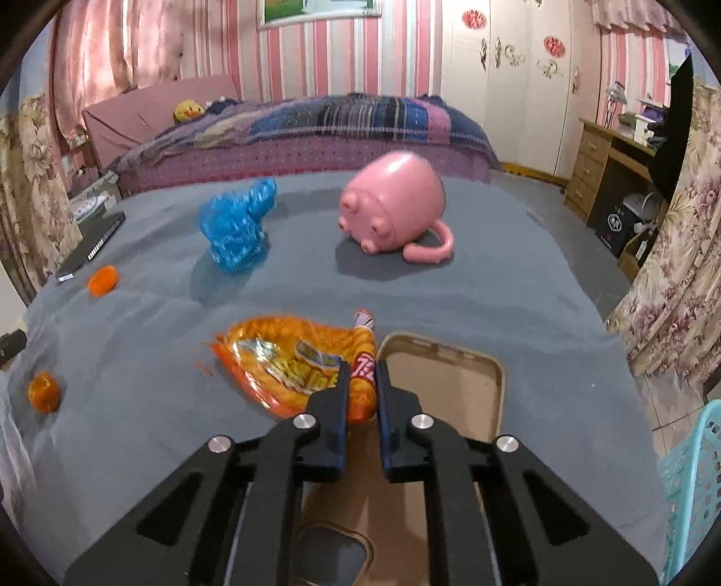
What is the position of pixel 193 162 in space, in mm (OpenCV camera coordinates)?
(-812, -645, 1049)

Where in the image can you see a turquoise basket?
(694,486)

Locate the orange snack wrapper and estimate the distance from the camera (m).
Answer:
(288, 360), 0.143 m

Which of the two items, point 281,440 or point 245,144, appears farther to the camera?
point 245,144

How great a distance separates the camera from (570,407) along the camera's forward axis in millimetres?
122

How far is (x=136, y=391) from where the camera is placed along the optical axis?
0.130m

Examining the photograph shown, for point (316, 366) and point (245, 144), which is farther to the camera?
point (245, 144)

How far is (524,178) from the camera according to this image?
2.031 m

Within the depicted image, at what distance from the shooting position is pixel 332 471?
62 mm

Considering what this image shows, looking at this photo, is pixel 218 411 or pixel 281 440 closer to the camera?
pixel 281 440

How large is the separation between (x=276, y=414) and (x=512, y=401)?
127 mm

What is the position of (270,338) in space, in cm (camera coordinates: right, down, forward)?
(-5.1, 2.4, 14.9)

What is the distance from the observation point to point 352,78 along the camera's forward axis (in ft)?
7.296

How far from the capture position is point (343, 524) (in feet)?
0.295

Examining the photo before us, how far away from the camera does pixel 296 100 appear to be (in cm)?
196.6

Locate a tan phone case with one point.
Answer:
(445, 378)

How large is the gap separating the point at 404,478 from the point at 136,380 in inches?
7.06

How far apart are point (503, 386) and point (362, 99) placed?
1.582 meters

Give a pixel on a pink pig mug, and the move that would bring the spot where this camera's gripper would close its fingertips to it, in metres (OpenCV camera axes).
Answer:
[392,208], offset (0.022, -0.103, 0.072)

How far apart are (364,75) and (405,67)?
0.428m

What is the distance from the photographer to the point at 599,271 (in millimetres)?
1063
